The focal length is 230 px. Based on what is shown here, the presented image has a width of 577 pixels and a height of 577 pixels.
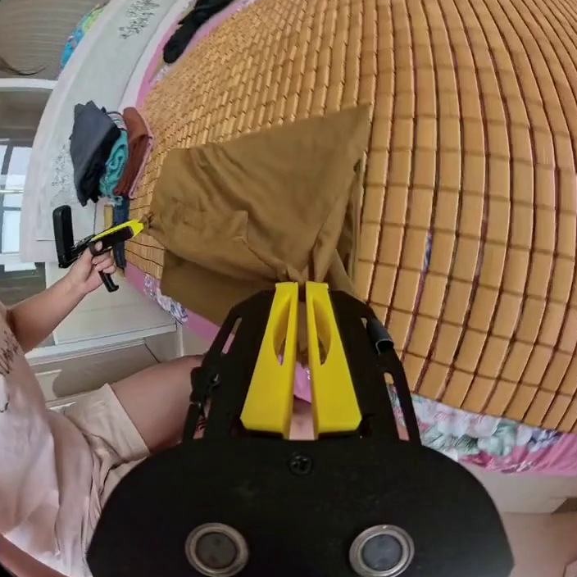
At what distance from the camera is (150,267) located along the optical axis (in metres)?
0.60

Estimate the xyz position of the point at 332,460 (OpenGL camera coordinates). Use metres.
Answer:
(0.010, -0.040, -0.045)

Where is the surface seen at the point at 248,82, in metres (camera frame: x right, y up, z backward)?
(-0.083, 0.393, -0.331)

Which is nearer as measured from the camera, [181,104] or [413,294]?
[413,294]

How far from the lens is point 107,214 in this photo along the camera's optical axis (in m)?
0.79

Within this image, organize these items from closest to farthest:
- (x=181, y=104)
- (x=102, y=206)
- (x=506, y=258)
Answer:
(x=506, y=258) < (x=181, y=104) < (x=102, y=206)

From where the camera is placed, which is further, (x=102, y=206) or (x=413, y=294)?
(x=102, y=206)

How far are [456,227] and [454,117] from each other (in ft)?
0.38

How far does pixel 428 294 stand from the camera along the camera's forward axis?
0.624 ft

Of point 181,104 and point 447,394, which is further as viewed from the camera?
point 181,104

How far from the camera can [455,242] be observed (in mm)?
172

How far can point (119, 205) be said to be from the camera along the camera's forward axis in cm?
70.2

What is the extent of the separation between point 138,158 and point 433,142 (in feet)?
2.80

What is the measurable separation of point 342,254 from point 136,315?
67.21 inches

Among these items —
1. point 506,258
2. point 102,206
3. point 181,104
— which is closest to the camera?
point 506,258

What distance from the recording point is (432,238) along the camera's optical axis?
18.4 cm

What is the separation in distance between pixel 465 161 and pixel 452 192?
1.39 inches

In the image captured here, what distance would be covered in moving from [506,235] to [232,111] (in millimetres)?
476

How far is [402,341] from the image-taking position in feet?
0.68

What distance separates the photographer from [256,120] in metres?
0.32

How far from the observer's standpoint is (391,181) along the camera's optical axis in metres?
0.20

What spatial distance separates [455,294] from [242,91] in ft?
1.60

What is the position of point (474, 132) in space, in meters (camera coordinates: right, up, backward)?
(0.177, 0.150, -0.142)
